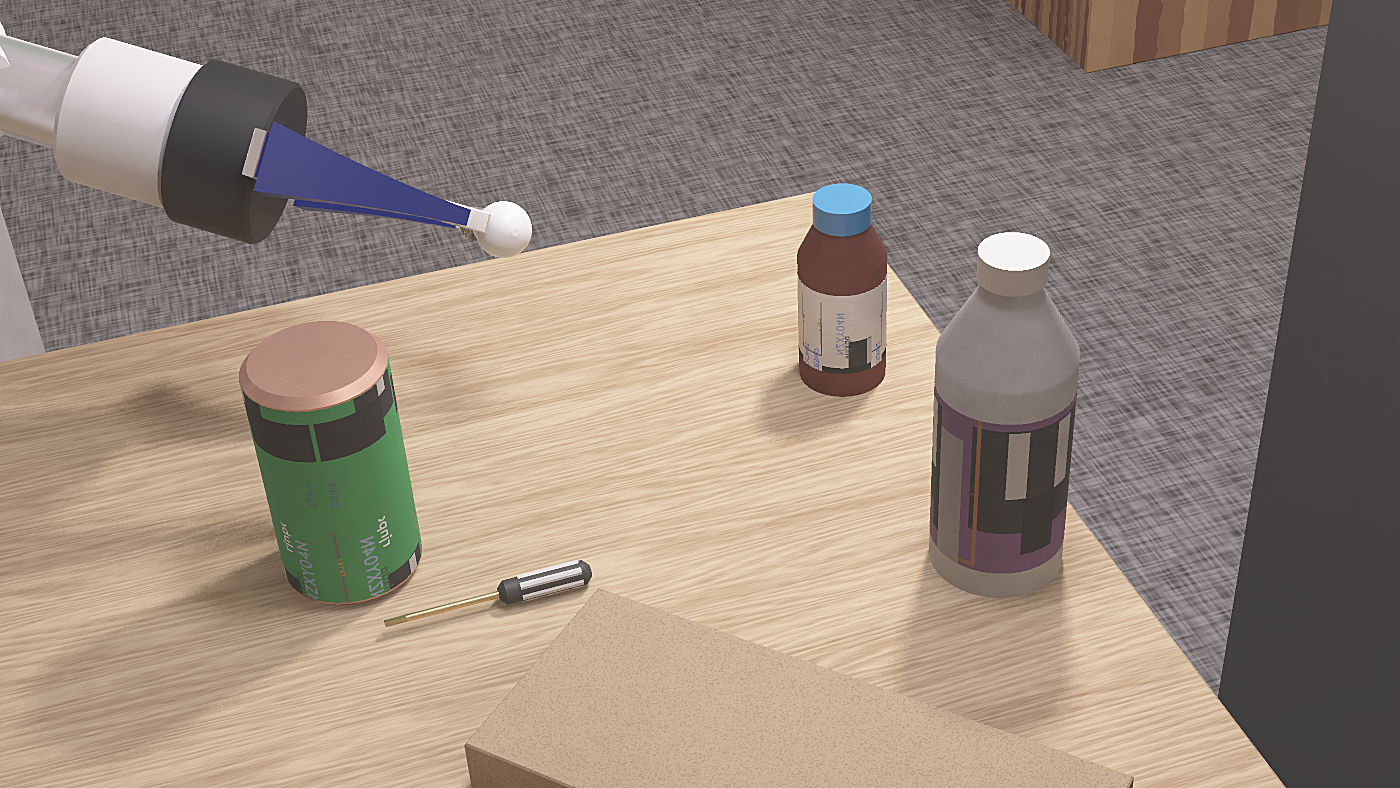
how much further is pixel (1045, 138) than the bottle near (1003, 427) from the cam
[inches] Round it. 66
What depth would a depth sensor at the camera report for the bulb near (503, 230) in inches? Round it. 36
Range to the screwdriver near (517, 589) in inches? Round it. 35
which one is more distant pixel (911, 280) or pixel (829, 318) pixel (911, 280)
